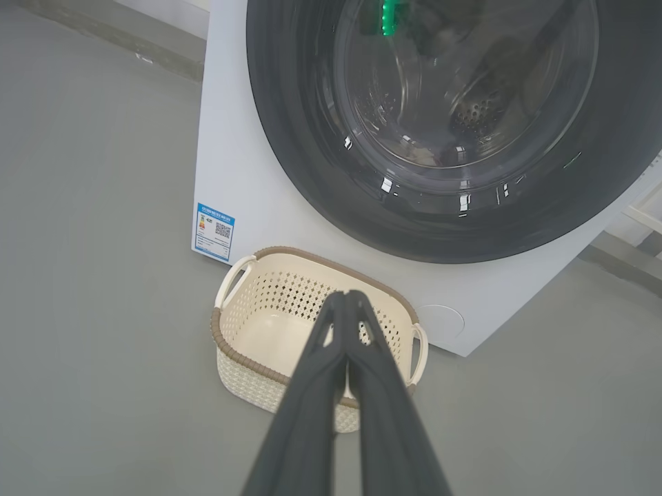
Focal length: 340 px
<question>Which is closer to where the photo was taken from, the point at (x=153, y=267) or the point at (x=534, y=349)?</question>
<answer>The point at (x=153, y=267), it seems.</answer>
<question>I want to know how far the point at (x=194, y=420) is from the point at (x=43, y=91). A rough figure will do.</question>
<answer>That's roughly 86 centimeters.</answer>
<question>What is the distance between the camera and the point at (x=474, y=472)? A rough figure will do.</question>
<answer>Depth: 50 centimeters.</answer>
